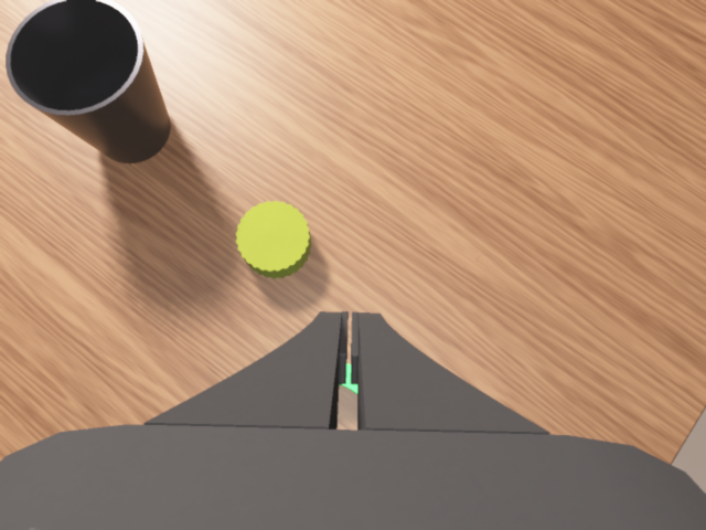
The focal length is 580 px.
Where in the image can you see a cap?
[274, 239]

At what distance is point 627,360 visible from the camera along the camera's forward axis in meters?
0.42

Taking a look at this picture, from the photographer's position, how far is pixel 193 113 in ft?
1.53

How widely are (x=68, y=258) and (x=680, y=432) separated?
463 mm

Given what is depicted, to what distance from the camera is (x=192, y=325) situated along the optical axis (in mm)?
426

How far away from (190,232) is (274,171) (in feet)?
0.26

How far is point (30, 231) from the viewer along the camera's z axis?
0.44 meters

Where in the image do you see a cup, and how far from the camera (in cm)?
(87, 72), 43.0 cm

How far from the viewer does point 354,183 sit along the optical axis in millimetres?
453

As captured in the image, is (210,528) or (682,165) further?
(682,165)

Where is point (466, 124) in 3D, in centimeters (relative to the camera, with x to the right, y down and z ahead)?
(9.1, -11.3, 46.6)

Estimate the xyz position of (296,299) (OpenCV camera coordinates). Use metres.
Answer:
(-0.042, 0.026, 0.431)

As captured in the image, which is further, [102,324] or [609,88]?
[609,88]

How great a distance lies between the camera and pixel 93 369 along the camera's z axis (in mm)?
418

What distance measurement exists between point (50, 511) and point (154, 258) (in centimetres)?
42.7

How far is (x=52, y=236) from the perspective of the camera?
0.44 meters

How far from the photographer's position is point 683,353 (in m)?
0.42

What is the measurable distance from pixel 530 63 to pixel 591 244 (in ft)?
0.53

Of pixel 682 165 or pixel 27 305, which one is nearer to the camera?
pixel 27 305
